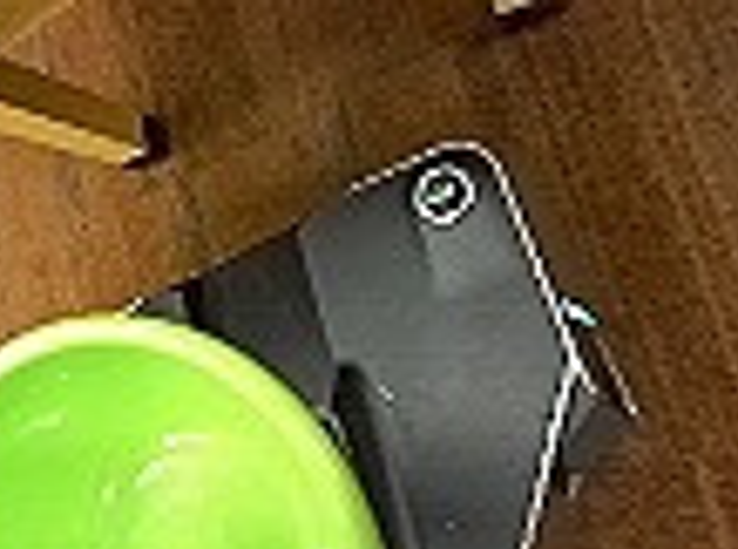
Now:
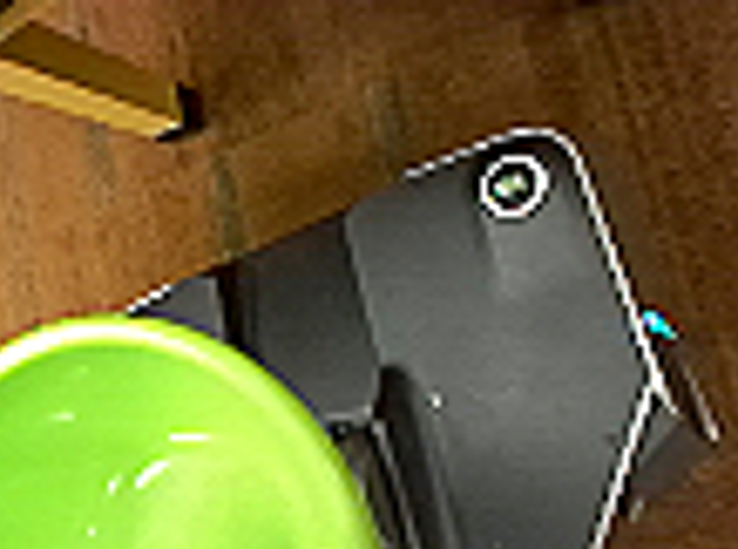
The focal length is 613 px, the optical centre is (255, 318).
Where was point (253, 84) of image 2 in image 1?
[214, 114]
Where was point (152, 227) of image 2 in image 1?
[122, 250]
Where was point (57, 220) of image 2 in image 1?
[30, 248]
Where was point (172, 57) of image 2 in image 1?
[137, 91]
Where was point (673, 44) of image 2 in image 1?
[587, 65]
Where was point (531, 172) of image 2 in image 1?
[459, 182]
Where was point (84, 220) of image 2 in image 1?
[57, 247]
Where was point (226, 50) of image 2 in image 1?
[187, 82]
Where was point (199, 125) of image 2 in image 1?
[165, 152]
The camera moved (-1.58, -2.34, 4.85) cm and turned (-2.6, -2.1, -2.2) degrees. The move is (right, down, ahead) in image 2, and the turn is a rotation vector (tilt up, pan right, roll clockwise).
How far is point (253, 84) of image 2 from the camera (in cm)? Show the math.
Match in image 1: (214, 114)
Lens distortion: small
Corrected for the turn = (214, 114) rotated by (2.6, 2.1, 2.2) degrees = (245, 82)
Disparity in x = 245 - 253 = -8 px, too small to triangulate
Depth ≈ 103.0 cm
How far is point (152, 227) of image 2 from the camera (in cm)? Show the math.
Match in image 1: (122, 250)
Lens distortion: small
Corrected for the turn = (122, 250) rotated by (2.6, 2.1, 2.2) degrees = (148, 218)
Disparity in y = 218 - 227 = -9 px, too small to triangulate
Depth ≈ 117.8 cm
